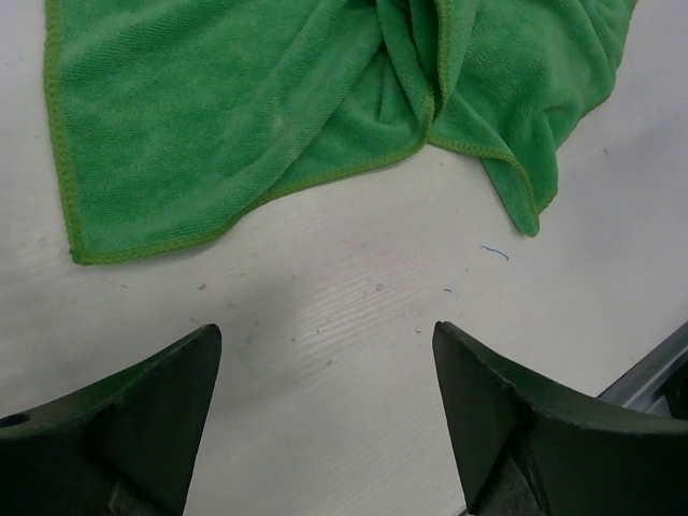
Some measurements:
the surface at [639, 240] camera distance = 33cm
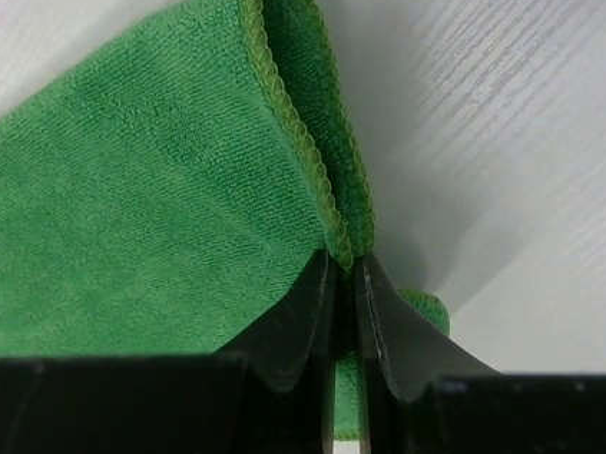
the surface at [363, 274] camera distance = 12cm
